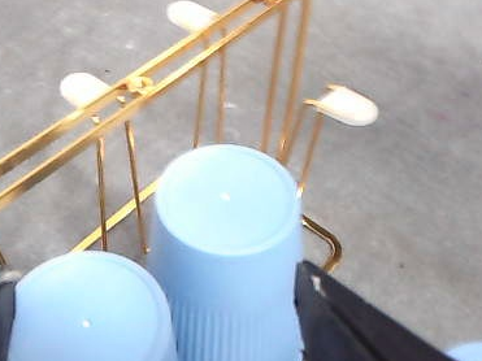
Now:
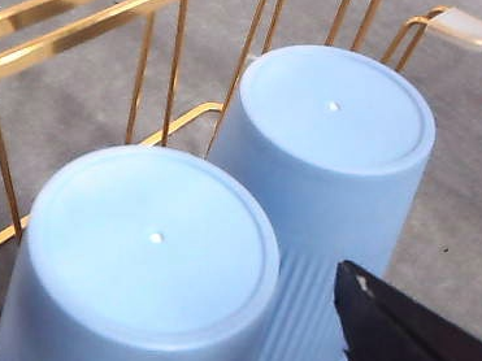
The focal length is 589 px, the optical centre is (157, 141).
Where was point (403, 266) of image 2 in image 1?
[362, 285]
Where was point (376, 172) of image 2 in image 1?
[250, 250]
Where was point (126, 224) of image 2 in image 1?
[65, 315]
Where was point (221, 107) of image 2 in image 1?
hidden
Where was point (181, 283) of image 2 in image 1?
[99, 355]
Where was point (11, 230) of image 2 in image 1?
hidden
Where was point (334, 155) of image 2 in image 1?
[221, 240]
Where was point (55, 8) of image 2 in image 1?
[7, 167]
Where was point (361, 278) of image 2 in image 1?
on the gripper
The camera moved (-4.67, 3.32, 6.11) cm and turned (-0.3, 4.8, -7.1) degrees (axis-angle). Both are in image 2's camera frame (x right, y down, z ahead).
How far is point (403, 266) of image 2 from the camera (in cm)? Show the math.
Match in image 1: (362, 285)
Lens distortion: small
Corrected for the turn = (362, 285) rotated by (0.3, -4.8, 7.1) degrees = (290, 299)
Parallax in x = 290 - 403 = -113 px
Pixels from centre = 290 - 157 = 133 px
Depth = (focal length · move right - pixels from centre · move ahead) / parallax = (589 · (-4.67) - 133 · 6.11) / (-113) = (-2750.63 - 812.63) / (-113) = -3563.26 / (-113) = 31.5 cm
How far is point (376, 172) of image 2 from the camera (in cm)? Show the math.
Match in image 1: (250, 250)
Lens distortion: small
Corrected for the turn = (250, 250) rotated by (0.3, -4.8, 7.1) degrees = (186, 253)
Parallax in x = 186 - 376 = -190 px
Pixels from centre = 186 - 157 = 29 px
Depth = (focal length · move right - pixels from centre · move ahead) / parallax = (589 · (-4.67) - 29 · 6.11) / (-190) = (-2750.63 - 177.19) / (-190) = -2927.82 / (-190) = 15.4 cm
